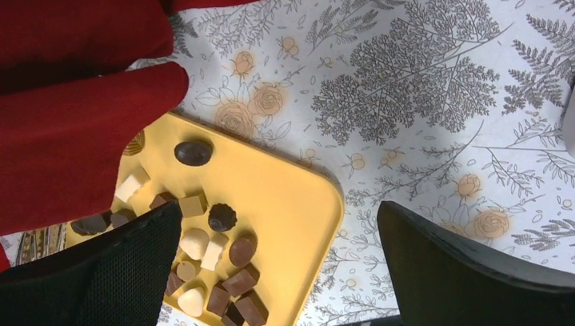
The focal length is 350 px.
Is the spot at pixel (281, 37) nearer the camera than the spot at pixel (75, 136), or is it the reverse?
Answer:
spot at pixel (75, 136)
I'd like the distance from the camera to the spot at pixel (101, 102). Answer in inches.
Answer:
7.7
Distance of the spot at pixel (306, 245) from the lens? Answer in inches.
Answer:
13.4
